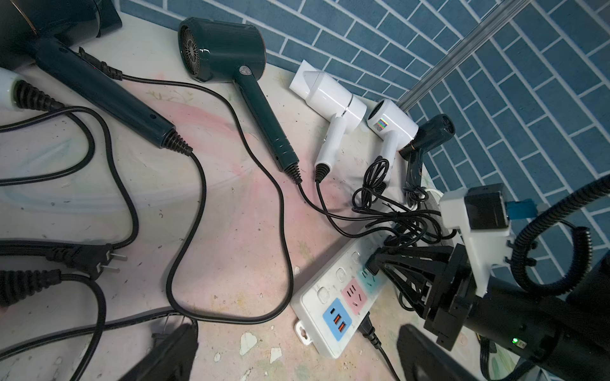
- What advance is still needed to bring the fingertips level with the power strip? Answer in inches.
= 4.7
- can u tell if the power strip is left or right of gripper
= right
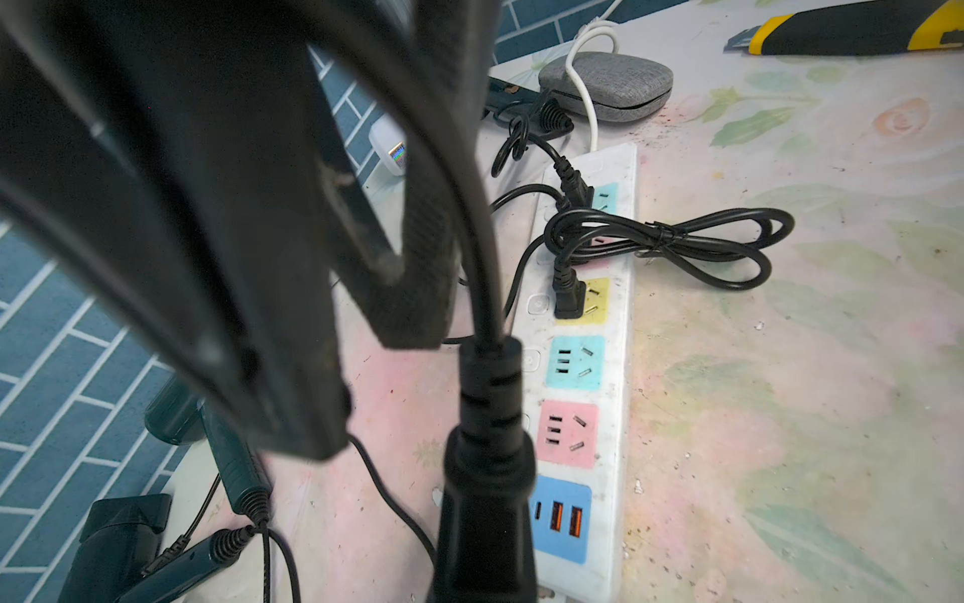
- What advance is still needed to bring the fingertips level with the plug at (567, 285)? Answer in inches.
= 5.4
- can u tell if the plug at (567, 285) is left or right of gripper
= right
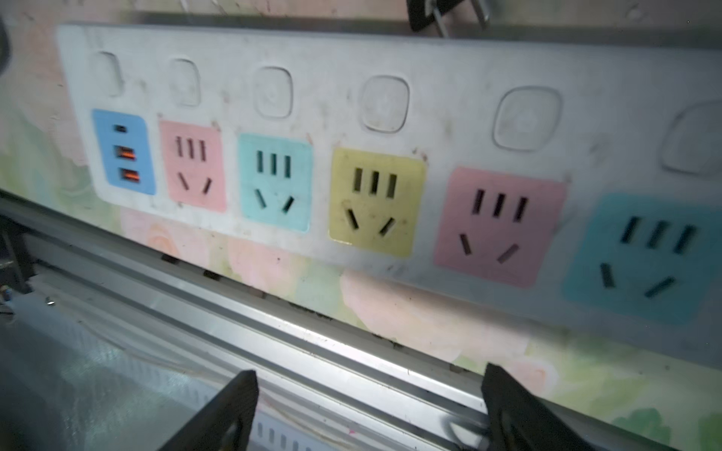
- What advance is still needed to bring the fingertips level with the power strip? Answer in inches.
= 0.7
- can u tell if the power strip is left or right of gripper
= right
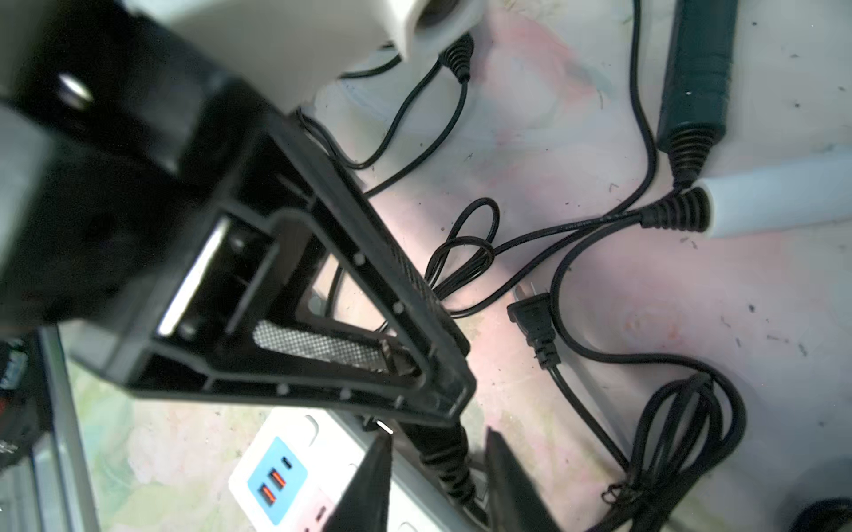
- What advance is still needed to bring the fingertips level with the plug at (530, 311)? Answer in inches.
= 3.6
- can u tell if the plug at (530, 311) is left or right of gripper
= right
